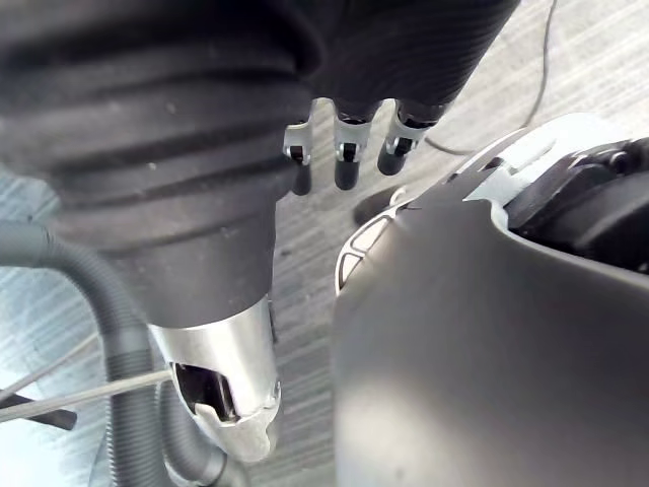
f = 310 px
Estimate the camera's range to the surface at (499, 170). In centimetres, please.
16.5 centimetres

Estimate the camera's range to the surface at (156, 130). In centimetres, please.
4.6 centimetres

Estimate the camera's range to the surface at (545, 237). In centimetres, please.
11.5 centimetres

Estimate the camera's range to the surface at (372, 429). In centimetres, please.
8.9 centimetres

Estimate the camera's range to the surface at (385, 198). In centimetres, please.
60.7 centimetres

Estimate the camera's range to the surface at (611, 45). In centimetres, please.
49.4 centimetres

